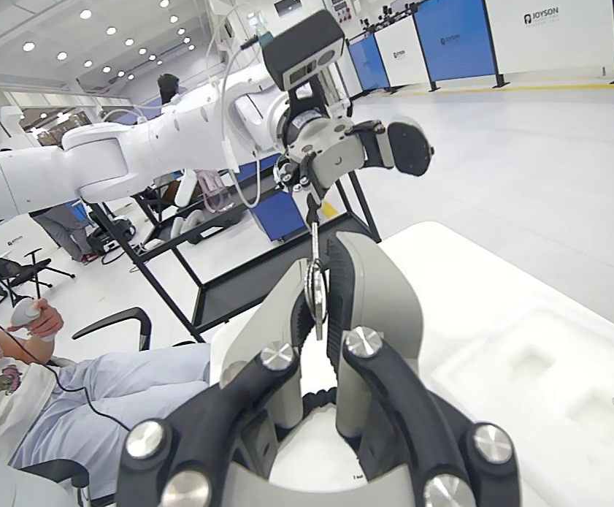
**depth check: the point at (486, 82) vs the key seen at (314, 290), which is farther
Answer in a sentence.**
Of the point at (486, 82) and the key seen at (314, 290), the more remote from the camera is the point at (486, 82).

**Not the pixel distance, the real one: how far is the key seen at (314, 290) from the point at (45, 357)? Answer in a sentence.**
The distance of the key seen at (314, 290) from the point at (45, 357) is about 107.7 cm.

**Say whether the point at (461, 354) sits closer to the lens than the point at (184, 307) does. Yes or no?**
yes

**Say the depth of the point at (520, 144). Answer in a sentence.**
The camera sees the point at (520, 144) at a depth of 237.6 cm.

